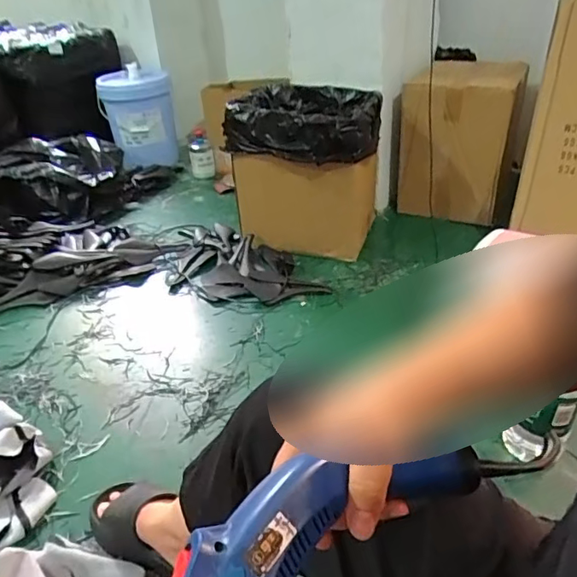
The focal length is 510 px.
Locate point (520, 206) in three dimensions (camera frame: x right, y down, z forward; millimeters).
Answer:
(592, -208, 1294)

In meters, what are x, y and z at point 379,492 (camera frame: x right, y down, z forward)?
(0.050, 0.112, 0.279)

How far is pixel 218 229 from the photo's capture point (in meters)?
1.632

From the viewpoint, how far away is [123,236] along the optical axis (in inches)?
60.74

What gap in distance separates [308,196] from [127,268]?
0.558m

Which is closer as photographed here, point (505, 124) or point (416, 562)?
point (416, 562)

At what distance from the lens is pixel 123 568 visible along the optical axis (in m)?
0.737

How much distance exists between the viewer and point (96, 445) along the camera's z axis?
0.970 m

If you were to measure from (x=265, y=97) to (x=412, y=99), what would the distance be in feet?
1.450

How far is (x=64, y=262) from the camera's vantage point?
1.405m

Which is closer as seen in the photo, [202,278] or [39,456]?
[39,456]

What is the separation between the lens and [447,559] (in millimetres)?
393

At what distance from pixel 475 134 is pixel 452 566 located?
1335 mm

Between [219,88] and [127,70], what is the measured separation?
1.170 feet

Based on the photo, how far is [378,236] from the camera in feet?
5.190

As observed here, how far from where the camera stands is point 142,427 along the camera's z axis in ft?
3.290

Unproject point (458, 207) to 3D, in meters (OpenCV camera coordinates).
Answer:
(0.523, -0.248, 1.555)

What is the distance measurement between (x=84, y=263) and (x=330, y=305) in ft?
2.270

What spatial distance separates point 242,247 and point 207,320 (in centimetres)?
30.8

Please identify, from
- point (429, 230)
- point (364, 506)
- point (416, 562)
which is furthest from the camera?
point (429, 230)

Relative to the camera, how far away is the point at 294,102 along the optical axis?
1.513m

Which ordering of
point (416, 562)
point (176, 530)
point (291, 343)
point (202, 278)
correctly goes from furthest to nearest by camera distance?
point (202, 278)
point (291, 343)
point (176, 530)
point (416, 562)

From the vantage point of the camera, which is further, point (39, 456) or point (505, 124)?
point (505, 124)
